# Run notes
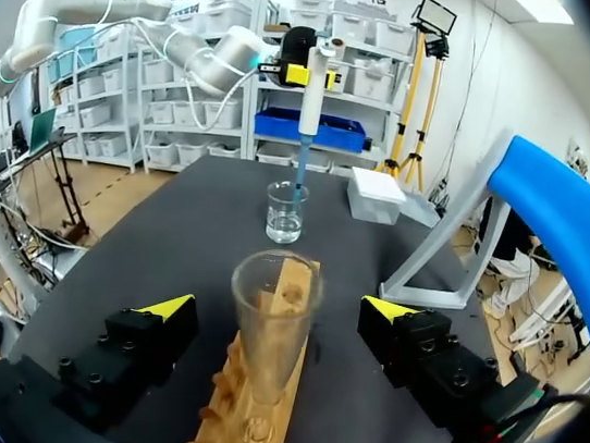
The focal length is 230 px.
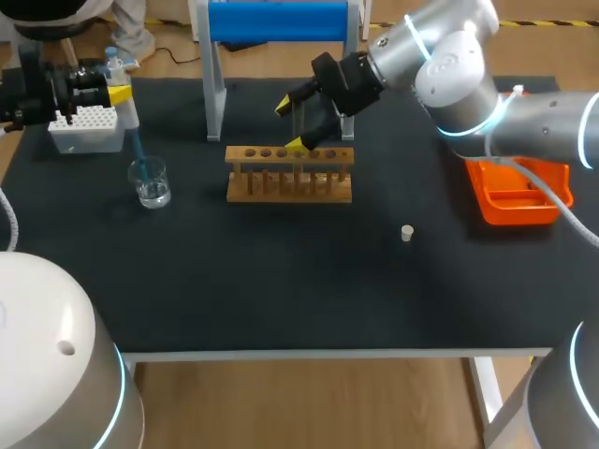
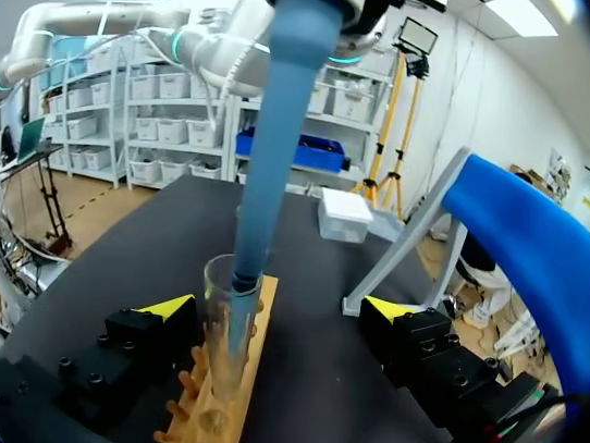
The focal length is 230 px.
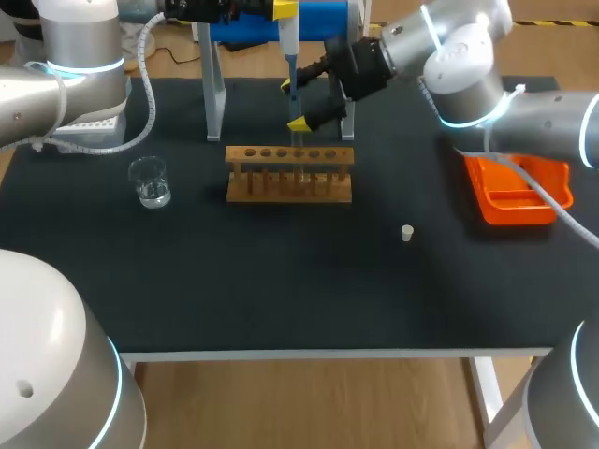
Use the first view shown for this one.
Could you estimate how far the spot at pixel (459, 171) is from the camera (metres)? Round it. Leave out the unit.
2.0

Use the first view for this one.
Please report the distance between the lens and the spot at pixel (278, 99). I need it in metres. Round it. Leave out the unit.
2.0

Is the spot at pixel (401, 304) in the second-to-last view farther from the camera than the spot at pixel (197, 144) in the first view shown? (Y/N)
N

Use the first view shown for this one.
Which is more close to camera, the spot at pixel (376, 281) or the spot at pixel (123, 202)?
spot at pixel (376, 281)

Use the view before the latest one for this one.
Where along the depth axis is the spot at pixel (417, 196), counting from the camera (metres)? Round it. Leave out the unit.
2.3

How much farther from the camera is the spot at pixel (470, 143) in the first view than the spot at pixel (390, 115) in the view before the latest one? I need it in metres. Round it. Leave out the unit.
0.4

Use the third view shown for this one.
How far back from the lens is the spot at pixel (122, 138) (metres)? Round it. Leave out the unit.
2.0

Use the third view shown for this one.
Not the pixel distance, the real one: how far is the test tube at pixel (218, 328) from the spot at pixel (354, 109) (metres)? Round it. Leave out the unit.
1.8

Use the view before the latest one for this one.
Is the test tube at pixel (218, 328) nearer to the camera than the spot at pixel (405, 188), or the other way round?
test tube at pixel (218, 328)

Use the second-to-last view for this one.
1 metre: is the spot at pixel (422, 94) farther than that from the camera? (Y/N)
Y

